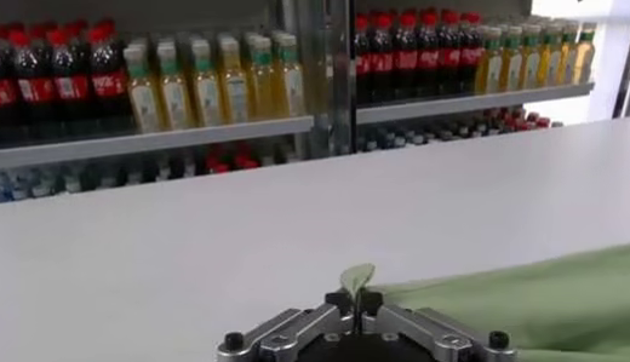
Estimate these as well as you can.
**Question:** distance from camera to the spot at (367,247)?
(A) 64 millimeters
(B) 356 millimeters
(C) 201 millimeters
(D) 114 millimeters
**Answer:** (B) 356 millimeters

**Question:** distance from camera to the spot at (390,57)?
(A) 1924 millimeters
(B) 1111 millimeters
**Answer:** (B) 1111 millimeters

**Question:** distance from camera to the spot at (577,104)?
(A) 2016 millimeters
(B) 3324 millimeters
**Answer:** (A) 2016 millimeters

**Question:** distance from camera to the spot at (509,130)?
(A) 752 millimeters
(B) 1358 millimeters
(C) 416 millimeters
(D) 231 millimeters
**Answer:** (B) 1358 millimeters

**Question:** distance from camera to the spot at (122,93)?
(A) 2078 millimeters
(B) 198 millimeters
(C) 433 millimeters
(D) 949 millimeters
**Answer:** (D) 949 millimeters

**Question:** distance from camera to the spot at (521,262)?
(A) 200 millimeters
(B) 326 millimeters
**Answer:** (B) 326 millimeters

